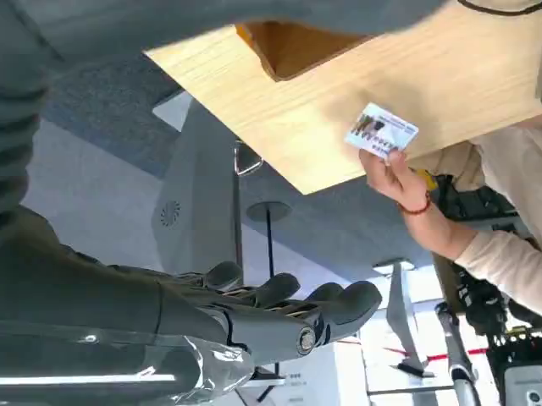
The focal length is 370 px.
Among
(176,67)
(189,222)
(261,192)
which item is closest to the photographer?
(176,67)

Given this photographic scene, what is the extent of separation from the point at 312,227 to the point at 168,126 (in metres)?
1.498

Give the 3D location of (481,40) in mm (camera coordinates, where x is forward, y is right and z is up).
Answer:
(402, 232, 180)

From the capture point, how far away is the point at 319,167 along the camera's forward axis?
0.599 m

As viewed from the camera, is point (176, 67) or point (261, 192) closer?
point (176, 67)

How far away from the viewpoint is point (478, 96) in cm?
47.9

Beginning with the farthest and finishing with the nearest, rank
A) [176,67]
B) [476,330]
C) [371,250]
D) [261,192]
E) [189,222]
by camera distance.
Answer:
[371,250] > [261,192] > [476,330] > [189,222] > [176,67]

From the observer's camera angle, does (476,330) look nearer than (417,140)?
No

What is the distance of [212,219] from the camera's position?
1.289m

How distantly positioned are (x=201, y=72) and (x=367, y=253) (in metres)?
3.224

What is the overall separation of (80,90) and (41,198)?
0.967 metres

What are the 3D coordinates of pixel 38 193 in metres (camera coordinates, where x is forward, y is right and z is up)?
(2.008, -1.287, 0.054)

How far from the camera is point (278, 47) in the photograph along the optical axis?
0.261 metres

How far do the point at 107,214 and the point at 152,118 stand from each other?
98.2cm

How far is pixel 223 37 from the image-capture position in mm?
373

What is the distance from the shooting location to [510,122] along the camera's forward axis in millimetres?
531

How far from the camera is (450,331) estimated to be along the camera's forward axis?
1775 millimetres

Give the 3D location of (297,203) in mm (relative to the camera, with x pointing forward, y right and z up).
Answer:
(2436, 175, -3)

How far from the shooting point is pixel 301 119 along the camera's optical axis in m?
0.493

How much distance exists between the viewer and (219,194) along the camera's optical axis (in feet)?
4.478

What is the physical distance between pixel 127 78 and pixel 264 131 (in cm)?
106.4

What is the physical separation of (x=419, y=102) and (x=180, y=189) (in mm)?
919
